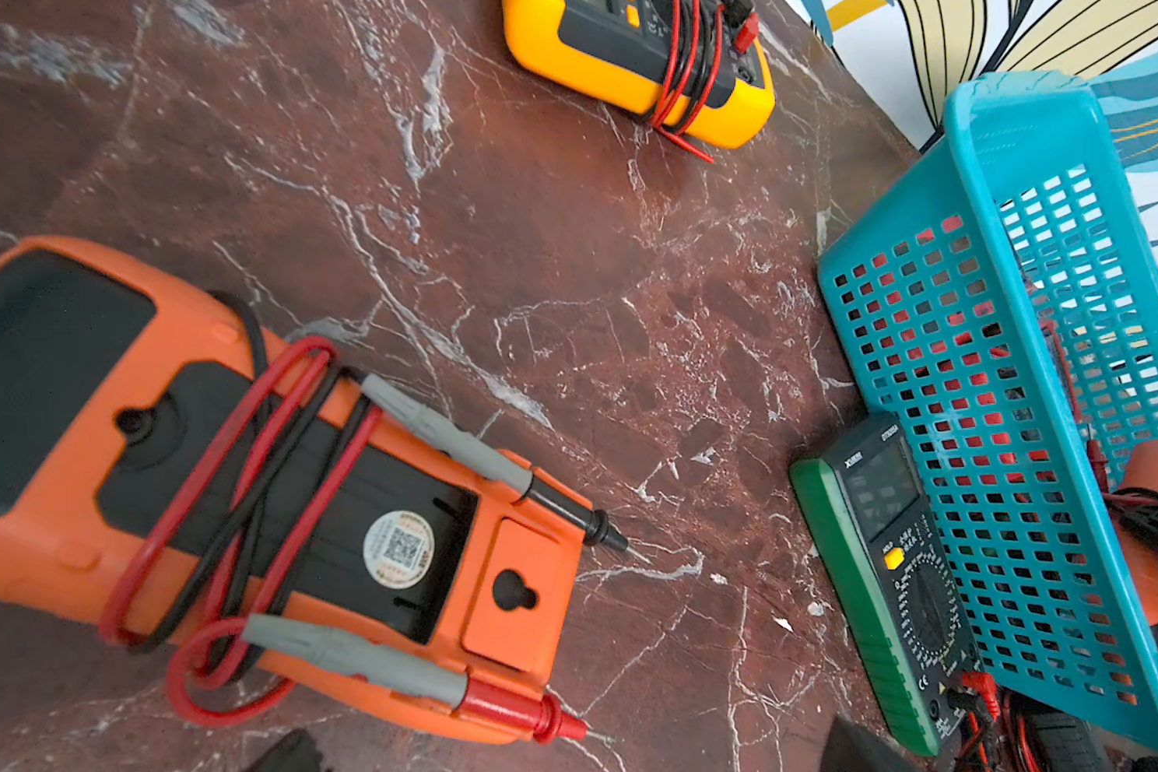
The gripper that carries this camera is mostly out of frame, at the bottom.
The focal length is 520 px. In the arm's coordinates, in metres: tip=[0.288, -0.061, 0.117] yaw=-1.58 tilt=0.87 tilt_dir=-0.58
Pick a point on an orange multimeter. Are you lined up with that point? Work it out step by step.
Orange multimeter: pixel (19, 443)
Spot straight below the gripper: (464, 694)
Offset right in the image ≈ -0.097 m
Offset up in the image ≈ 0.054 m
Image right, in the arm's axes = (cos(yaw), sin(yaw)) = (cos(-1.58), sin(-1.58)) = (-0.009, -1.000)
Image up, in the arm's axes = (-sin(yaw), cos(yaw)) = (1.000, -0.009)
Move = offset right * image right + offset up * image up = -0.097 * (-0.009, -1.000) + 0.054 * (1.000, -0.009) = (0.055, 0.097) m
Target = tip + move = (0.288, -0.061) + (0.055, 0.097) = (0.343, 0.036) m
Distance to move = sqrt(0.055^2 + 0.097^2) = 0.112 m
Lined up (within 0.02 m)? 0.112 >= 0.02, so no
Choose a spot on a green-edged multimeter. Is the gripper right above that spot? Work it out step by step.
Green-edged multimeter: pixel (864, 504)
Spot straight below the gripper: (464, 694)
Offset right in the image ≈ 0.229 m
Offset up in the image ≈ 0.067 m
Image right, in the arm's axes = (cos(yaw), sin(yaw)) = (cos(-1.58), sin(-1.58)) = (-0.009, -1.000)
Image up, in the arm's axes = (-sin(yaw), cos(yaw)) = (1.000, -0.009)
Move = offset right * image right + offset up * image up = 0.229 * (-0.009, -1.000) + 0.067 * (1.000, -0.009) = (0.065, -0.230) m
Target = tip + move = (0.288, -0.061) + (0.065, -0.230) = (0.353, -0.291) m
Distance to move = sqrt(0.065^2 + (-0.230)^2) = 0.239 m
Lined up (within 0.02 m)? 0.239 >= 0.02, so no
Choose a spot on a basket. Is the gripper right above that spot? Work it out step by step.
Basket: pixel (927, 310)
Spot straight below the gripper: (464, 694)
Offset right in the image ≈ 0.249 m
Offset up in the image ≈ 0.164 m
Image right, in the arm's axes = (cos(yaw), sin(yaw)) = (cos(-1.58), sin(-1.58)) = (-0.009, -1.000)
Image up, in the arm's axes = (-sin(yaw), cos(yaw)) = (1.000, -0.009)
Move = offset right * image right + offset up * image up = 0.249 * (-0.009, -1.000) + 0.164 * (1.000, -0.009) = (0.162, -0.250) m
Target = tip + move = (0.288, -0.061) + (0.162, -0.250) = (0.450, -0.311) m
Distance to move = sqrt(0.162^2 + (-0.250)^2) = 0.298 m
Lined up (within 0.02 m)? 0.298 >= 0.02, so no
